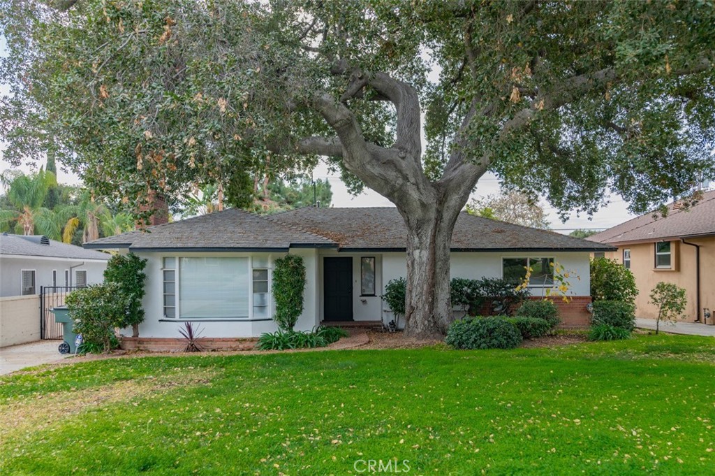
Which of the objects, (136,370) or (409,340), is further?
(409,340)

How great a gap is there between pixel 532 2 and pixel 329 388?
730 cm

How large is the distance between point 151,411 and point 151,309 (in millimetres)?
6034

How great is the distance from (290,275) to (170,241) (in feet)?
10.1

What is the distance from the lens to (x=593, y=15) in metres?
8.21

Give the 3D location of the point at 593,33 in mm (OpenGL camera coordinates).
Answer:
(4177, 3614, -8195)

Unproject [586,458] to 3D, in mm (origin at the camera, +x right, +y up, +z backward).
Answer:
(2305, -2224, -4660)

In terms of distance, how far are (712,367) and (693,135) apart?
5.51m

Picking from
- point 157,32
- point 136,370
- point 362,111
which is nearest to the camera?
point 157,32

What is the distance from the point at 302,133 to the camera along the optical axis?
12523 mm

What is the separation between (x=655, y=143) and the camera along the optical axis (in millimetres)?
8547

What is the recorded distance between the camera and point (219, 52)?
775 centimetres

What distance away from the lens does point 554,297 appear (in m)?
14.7

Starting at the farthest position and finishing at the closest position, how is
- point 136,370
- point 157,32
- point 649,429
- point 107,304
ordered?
point 107,304 > point 136,370 > point 157,32 > point 649,429

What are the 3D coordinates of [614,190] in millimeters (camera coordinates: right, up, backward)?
(7181, 1329, -12938)

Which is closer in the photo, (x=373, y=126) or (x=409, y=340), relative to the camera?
(x=409, y=340)

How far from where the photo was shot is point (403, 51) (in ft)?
33.5

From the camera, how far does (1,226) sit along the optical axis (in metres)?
28.4

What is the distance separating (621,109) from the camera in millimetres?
10250

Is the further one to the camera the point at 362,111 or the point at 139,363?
the point at 362,111

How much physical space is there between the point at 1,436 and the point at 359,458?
4315 mm

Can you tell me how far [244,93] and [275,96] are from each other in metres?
1.85

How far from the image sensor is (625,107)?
8039 mm
